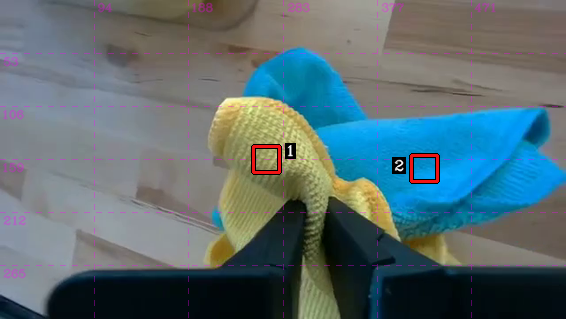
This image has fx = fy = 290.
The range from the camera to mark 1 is 0.101 m.
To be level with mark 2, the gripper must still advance 0.050 m.
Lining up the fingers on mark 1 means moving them 0.018 m to the left and 0.020 m up.
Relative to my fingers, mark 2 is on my right.
